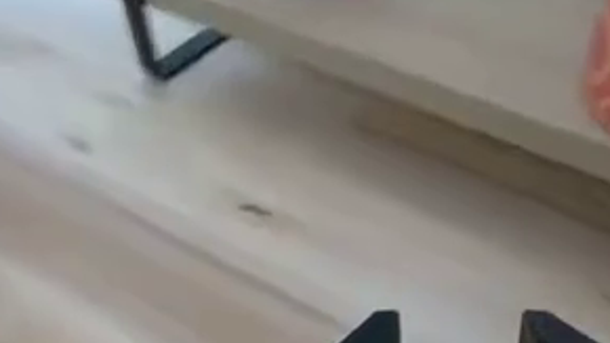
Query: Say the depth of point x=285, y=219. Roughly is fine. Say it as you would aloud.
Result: nine inches
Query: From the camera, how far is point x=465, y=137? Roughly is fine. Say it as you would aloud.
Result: ten inches
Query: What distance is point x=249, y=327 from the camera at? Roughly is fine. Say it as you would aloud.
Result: eight inches
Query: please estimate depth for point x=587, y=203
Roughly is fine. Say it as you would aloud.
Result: nine inches
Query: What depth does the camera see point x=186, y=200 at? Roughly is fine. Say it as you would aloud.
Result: nine inches
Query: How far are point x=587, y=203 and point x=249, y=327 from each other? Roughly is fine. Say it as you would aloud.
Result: five inches
